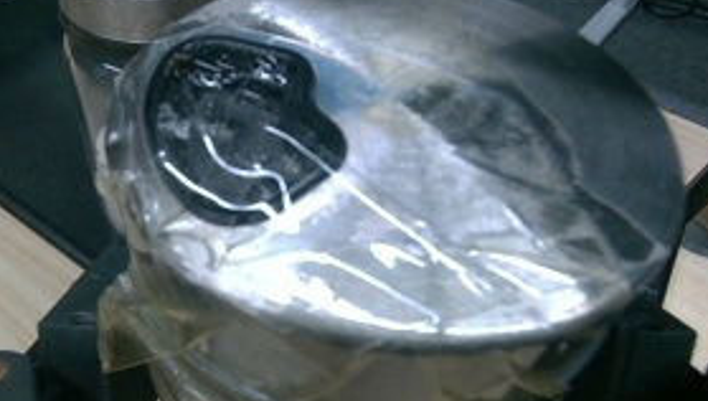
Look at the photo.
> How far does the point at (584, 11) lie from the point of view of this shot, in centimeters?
196.4 centimeters
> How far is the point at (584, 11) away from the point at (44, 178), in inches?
80.1 inches
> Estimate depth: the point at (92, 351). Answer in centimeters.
6.6 centimeters
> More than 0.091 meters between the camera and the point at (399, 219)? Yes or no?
no
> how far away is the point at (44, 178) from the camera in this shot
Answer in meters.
0.249 meters
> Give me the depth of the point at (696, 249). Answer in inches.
12.3 inches
